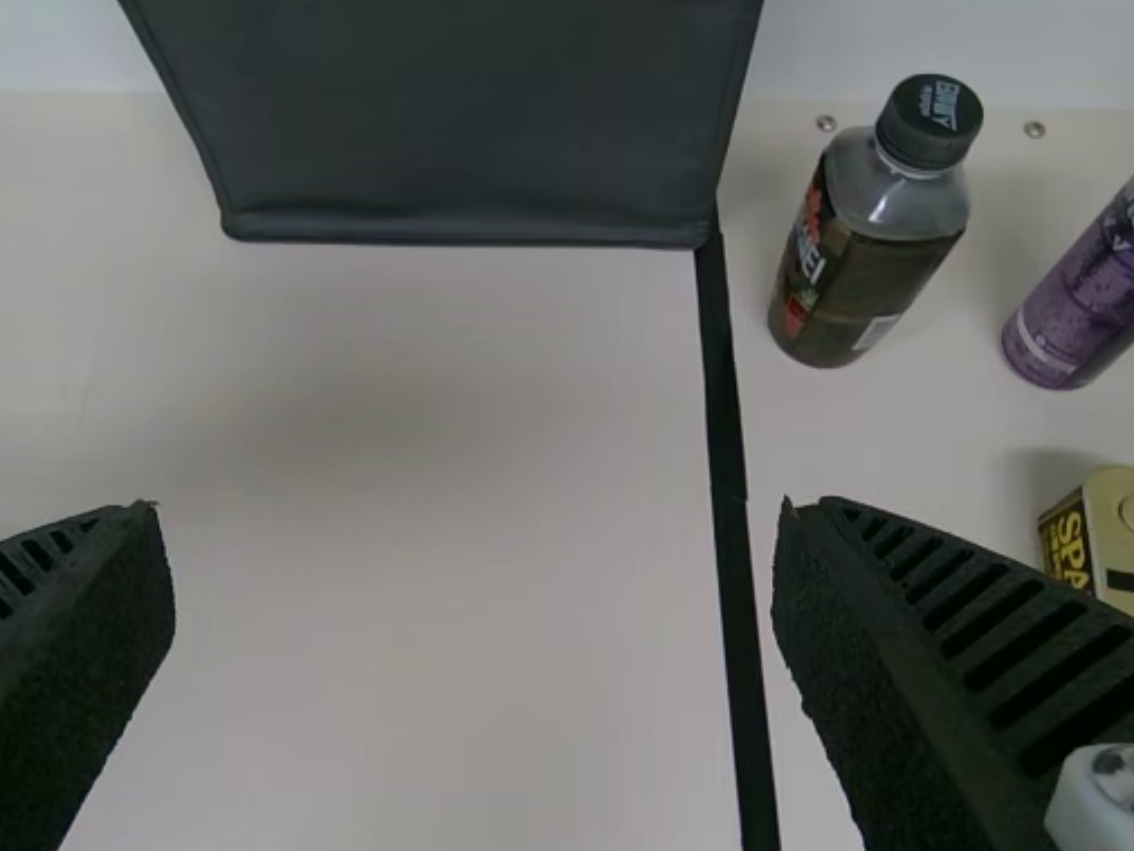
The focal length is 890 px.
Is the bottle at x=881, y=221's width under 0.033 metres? no
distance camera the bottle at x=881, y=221 397 millimetres
